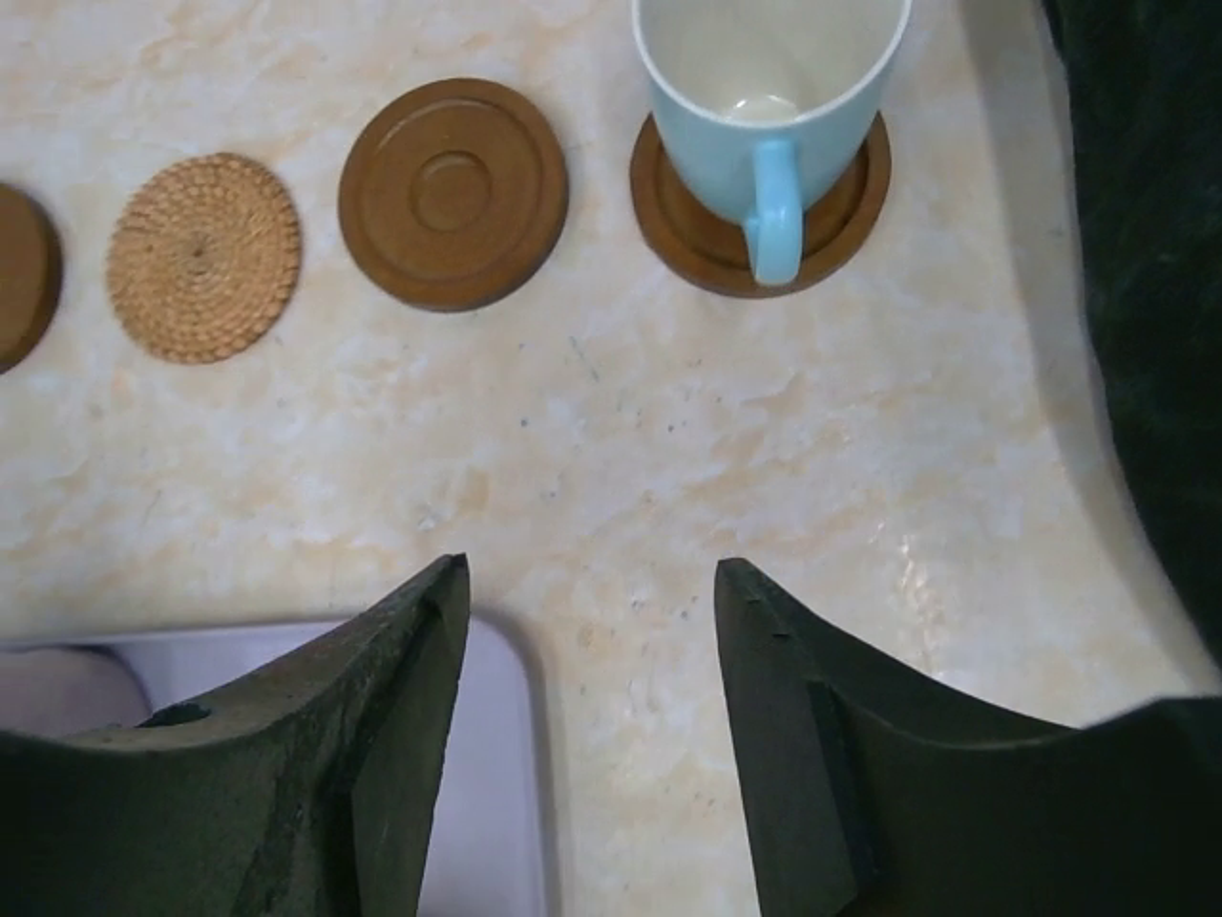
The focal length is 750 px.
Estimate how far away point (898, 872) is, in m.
0.06
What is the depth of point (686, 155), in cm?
25.4
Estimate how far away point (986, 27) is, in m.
0.32
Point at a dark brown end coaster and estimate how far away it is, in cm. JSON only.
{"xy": [31, 268], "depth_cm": 37.8}
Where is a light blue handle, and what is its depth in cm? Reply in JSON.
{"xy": [774, 224], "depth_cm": 21.9}
